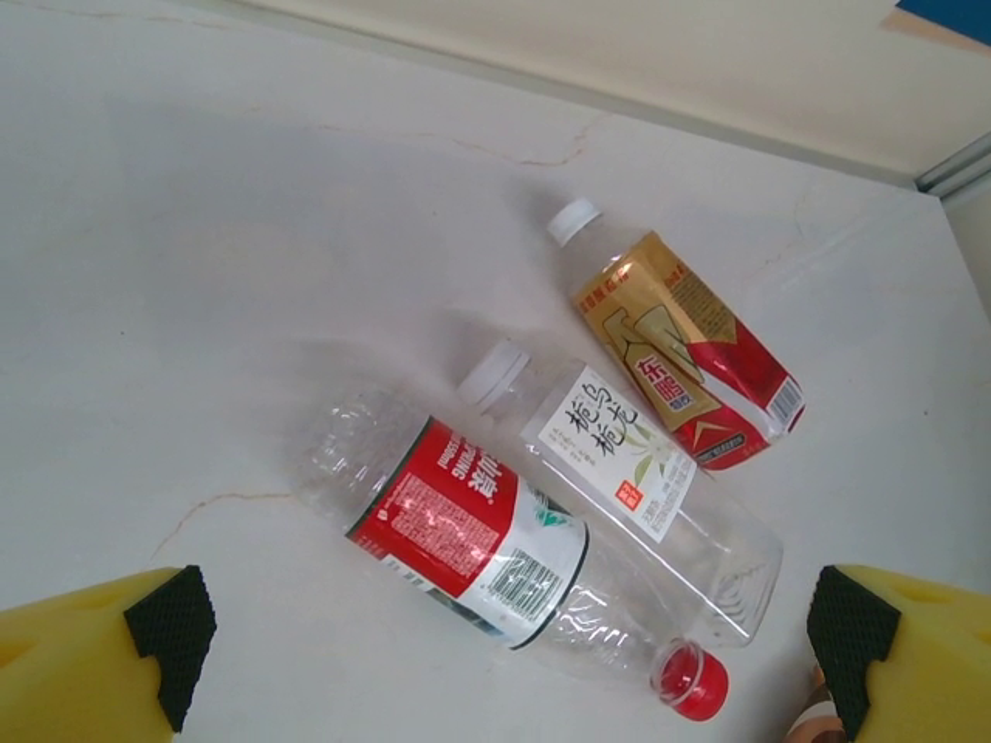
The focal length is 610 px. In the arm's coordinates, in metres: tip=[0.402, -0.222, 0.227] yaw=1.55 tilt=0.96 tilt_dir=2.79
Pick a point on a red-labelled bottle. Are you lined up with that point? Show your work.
Red-labelled bottle: at (465, 534)
Where the gripper would land if lowered vertically: (307, 633)
Gap right in the image ≈ 0.051 m
Gap up in the image ≈ 0.037 m
Image right, in the arm's axes = (cos(yaw), sin(yaw)) = (cos(1.55), sin(1.55)) = (0.021, 1.000)
Image up, in the arm's axes = (-sin(yaw), cos(yaw)) = (-1.000, 0.021)
Move = gap right × image right + gap up × image up = 0.051 × (0.021, 1.000) + 0.037 × (-1.000, 0.021) = (-0.036, 0.052) m
Target = tip + move = (0.402, -0.222) + (-0.036, 0.052) = (0.366, -0.170) m
Distance to move = √((-0.036)² + 0.052²) = 0.063 m
Lined up (within 0.02 m)? 0.063 ≥ 0.02, so no
